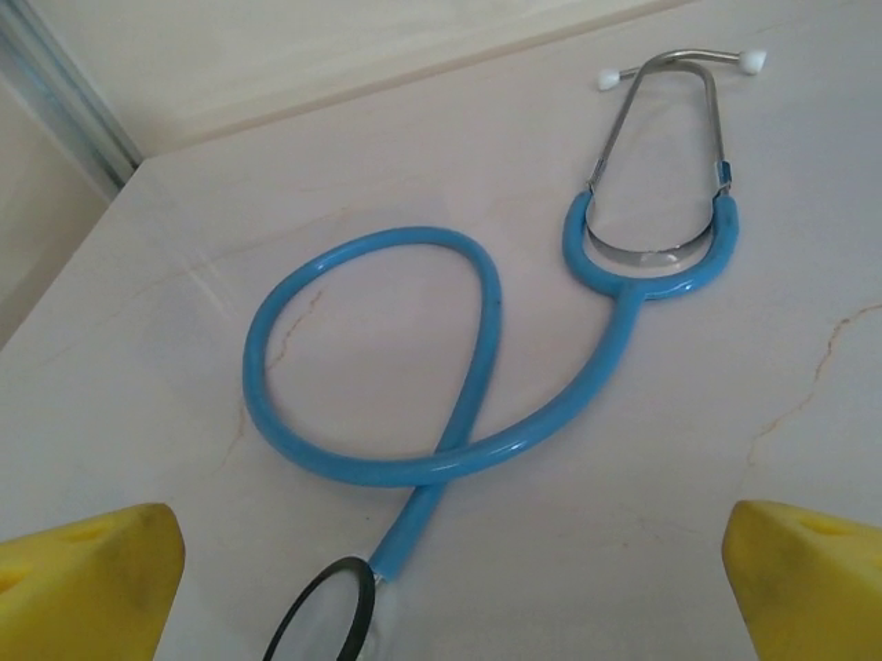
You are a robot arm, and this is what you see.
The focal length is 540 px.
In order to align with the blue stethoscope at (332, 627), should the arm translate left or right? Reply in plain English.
Compared with the jaws, the blue stethoscope at (332, 627) is off to the left.

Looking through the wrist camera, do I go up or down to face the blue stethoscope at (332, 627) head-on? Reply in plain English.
To aim directly at the blue stethoscope at (332, 627), the end effector must shift, in its own camera frame, down.

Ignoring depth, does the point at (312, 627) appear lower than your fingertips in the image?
Yes.

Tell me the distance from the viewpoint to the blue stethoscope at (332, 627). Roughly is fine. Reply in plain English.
In camera coordinates, the blue stethoscope at (332, 627) has a depth of 15 cm.

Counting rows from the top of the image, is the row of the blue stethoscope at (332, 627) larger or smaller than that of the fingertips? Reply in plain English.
The row number is larger for the blue stethoscope at (332, 627).

